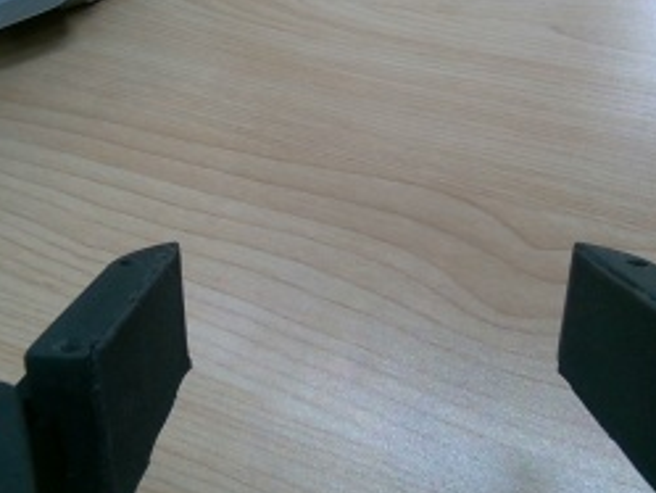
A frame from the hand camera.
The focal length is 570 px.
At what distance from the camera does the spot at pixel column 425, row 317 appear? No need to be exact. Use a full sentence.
From where the picture was taken, the spot at pixel column 425, row 317 is about 162 mm away.
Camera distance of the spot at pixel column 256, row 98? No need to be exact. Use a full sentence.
Relative to the camera, the spot at pixel column 256, row 98 sits at a depth of 233 mm.
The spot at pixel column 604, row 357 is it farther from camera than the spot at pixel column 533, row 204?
no
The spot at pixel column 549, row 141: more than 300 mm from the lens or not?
no
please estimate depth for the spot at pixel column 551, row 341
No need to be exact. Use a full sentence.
Seen from the camera, the spot at pixel column 551, row 341 lies at a depth of 152 mm.
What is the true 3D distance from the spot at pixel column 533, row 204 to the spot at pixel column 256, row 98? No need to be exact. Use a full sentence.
From the spot at pixel column 533, row 204 to the spot at pixel column 256, row 98 it is 117 mm.
